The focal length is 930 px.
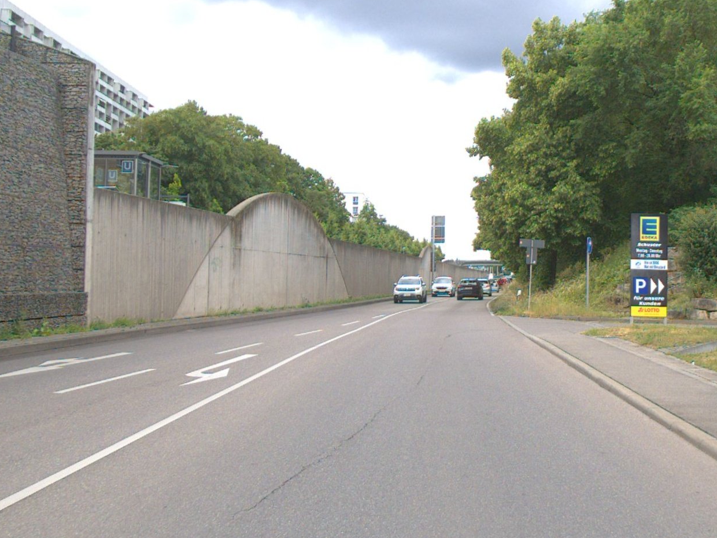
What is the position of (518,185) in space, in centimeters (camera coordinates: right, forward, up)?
(720, 4148, 358)

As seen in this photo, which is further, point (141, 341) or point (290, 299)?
point (290, 299)

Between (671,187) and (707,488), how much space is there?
1458 inches

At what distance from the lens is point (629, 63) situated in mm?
39461

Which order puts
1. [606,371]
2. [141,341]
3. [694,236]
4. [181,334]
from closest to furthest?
[606,371] → [141,341] → [181,334] → [694,236]

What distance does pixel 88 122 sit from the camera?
22.3m

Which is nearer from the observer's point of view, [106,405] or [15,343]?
[106,405]

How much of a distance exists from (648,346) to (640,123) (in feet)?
78.3

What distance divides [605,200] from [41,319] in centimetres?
3009

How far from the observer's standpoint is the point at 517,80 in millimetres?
43841

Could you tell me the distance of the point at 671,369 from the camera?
1378cm

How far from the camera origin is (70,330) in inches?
829

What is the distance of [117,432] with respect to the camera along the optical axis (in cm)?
915

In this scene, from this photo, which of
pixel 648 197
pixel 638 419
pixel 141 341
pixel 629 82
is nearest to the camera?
pixel 638 419

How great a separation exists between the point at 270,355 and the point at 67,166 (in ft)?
25.7

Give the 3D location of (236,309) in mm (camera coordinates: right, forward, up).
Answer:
(-4282, 33343, -1349)

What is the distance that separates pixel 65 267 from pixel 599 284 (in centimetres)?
2349

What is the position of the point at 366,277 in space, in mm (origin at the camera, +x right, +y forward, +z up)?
(504, 60323, -550)

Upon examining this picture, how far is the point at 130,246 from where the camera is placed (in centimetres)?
2475

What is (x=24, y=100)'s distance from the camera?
2056 centimetres

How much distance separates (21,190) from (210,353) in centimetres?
567

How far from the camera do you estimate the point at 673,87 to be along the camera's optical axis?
127 feet
